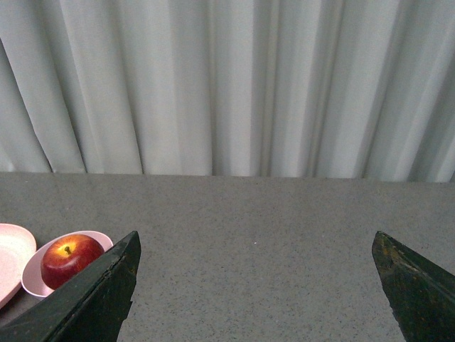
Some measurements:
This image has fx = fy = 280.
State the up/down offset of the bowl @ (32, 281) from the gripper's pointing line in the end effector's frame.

Nudge it 10.2 inches down.

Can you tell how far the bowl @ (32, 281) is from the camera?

The camera is 15.6 inches from the bowl @ (32, 281).

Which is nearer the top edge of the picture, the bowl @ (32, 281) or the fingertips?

The fingertips are nearer the top of the picture than the bowl @ (32, 281).

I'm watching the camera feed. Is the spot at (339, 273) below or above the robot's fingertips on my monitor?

The spot at (339, 273) appears below the robot's fingertips in the picture.

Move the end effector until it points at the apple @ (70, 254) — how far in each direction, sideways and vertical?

The offset is 8.5 inches left and 8.1 inches down.

